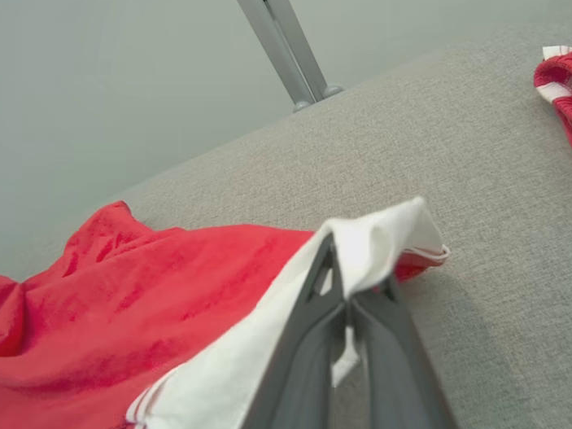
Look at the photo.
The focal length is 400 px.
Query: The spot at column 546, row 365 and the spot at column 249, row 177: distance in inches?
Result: about 10.7 inches
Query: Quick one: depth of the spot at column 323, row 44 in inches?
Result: about 26.3 inches
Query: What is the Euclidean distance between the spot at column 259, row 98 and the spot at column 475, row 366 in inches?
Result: about 24.6 inches
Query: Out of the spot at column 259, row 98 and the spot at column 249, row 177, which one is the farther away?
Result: the spot at column 259, row 98
